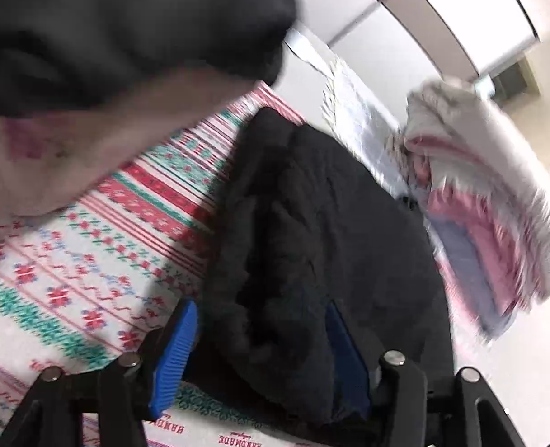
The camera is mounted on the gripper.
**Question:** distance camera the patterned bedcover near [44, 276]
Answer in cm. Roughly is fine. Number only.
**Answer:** 12

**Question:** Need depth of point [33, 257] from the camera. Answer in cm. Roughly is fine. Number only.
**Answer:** 12

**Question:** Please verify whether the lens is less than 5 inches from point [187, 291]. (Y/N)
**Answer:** N

